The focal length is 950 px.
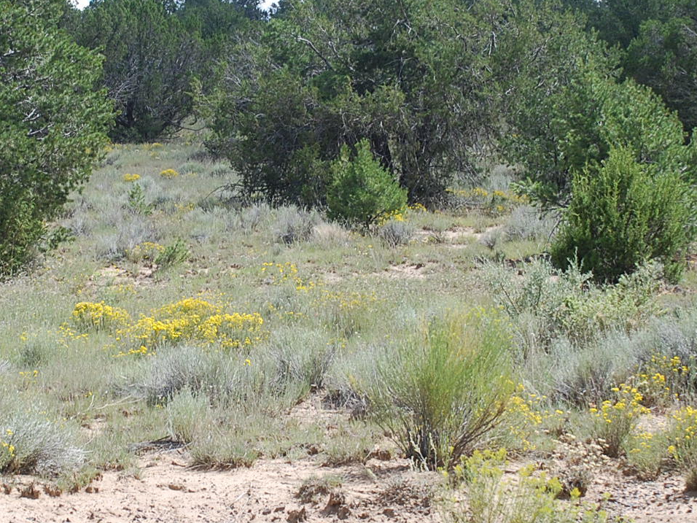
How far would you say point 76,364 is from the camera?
7.90 metres

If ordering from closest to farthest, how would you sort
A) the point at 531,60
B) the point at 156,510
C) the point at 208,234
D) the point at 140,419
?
the point at 156,510 < the point at 140,419 < the point at 208,234 < the point at 531,60

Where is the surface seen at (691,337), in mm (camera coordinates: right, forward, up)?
(2738, 8087, -604)

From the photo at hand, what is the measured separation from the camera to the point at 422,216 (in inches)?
751

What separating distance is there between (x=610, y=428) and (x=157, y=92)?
34.5 m

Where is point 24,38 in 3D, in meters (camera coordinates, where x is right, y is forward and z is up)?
(-4.65, 13.07, 3.21)

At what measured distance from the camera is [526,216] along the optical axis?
58.4 feet

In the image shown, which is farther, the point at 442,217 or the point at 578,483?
the point at 442,217

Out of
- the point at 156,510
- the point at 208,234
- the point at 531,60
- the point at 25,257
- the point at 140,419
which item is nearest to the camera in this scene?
the point at 156,510

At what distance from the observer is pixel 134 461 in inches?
238

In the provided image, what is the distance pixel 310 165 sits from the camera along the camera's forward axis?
66.4ft

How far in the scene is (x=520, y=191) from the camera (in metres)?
15.4

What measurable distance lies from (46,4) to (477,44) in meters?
10.3

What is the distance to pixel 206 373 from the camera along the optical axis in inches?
294

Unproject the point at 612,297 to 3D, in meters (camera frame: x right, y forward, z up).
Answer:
(2.51, 9.56, -0.34)

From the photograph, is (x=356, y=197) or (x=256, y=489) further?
(x=356, y=197)

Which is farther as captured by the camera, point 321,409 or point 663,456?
point 321,409

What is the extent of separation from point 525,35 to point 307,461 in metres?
16.6

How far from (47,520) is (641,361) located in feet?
16.3

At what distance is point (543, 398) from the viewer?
7.02 m

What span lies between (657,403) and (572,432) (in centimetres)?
104

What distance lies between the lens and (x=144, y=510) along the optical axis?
5217mm

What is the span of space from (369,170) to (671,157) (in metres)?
5.85
